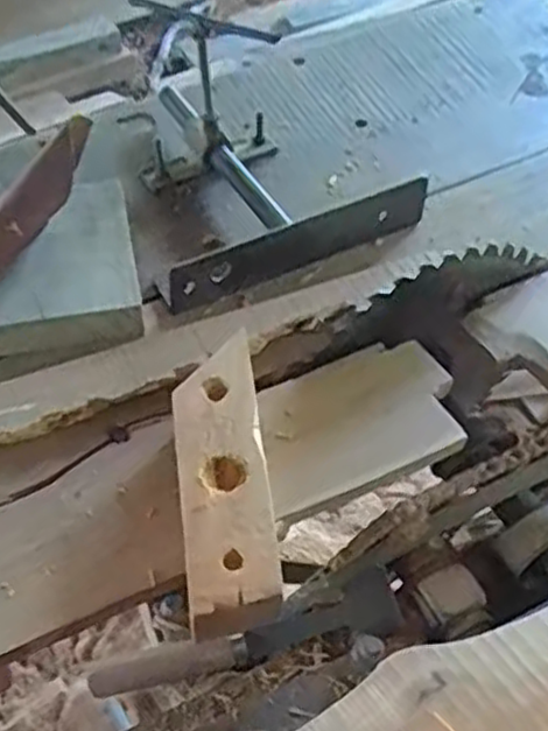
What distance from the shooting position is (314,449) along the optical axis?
0.641 m

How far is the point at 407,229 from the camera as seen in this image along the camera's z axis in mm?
810

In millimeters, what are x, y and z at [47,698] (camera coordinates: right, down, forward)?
(-368, 537, 1228)

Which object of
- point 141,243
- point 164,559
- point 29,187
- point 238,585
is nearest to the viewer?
point 238,585

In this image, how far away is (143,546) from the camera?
1.886 ft

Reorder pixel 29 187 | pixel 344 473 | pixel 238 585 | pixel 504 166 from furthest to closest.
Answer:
pixel 504 166 > pixel 29 187 > pixel 344 473 > pixel 238 585

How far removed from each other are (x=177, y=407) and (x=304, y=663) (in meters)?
0.241

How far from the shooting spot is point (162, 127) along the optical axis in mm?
911

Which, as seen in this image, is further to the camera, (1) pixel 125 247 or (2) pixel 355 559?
(1) pixel 125 247

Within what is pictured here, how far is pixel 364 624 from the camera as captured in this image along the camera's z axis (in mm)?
655

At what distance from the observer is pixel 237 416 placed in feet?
1.964

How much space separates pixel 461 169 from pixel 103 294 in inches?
15.53

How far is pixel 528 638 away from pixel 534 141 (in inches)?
21.12

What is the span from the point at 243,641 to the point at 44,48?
2047mm

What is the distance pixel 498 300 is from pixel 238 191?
26.3 cm

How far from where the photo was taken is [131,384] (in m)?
0.658

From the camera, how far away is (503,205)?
837mm

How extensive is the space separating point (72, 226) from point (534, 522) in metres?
0.473

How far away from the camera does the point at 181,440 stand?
0.583 metres

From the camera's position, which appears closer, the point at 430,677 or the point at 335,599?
the point at 430,677

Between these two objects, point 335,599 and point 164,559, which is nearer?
point 164,559

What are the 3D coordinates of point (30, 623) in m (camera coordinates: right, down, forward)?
(-0.168, 0.177, 0.533)

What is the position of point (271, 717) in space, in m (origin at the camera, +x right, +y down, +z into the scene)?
(-0.001, 0.273, 0.597)
